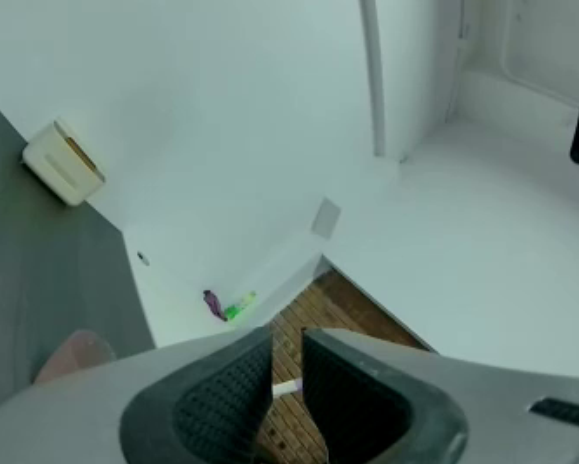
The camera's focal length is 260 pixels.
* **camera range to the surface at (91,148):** 598 mm
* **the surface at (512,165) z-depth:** 1394 mm
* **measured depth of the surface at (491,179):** 1392 mm
